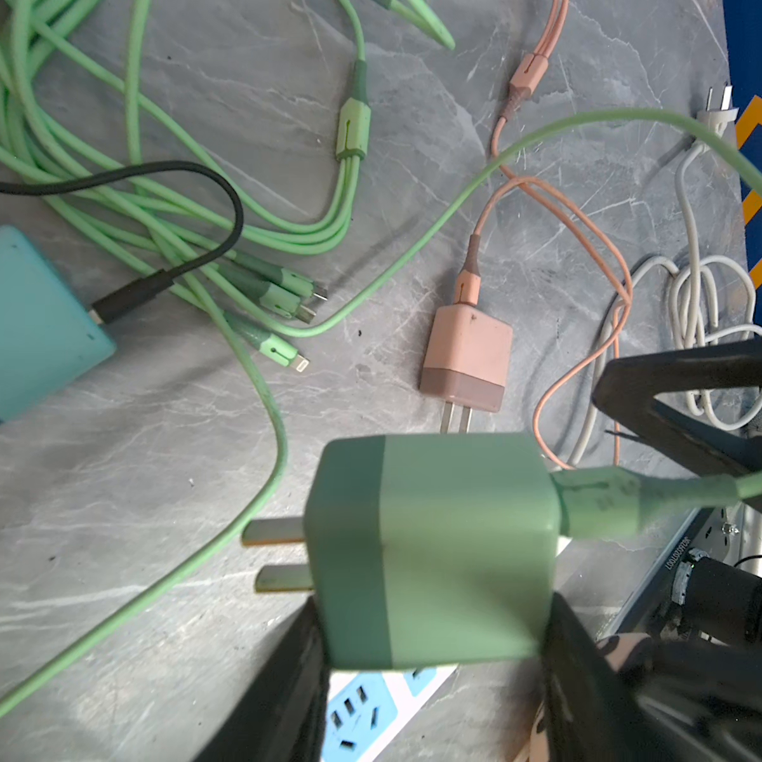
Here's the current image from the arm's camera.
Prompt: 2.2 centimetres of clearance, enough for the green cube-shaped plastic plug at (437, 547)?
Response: No.

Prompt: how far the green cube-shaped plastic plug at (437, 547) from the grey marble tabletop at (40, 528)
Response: 14.8 centimetres.

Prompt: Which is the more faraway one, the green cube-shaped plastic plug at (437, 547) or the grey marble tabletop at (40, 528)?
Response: The grey marble tabletop.

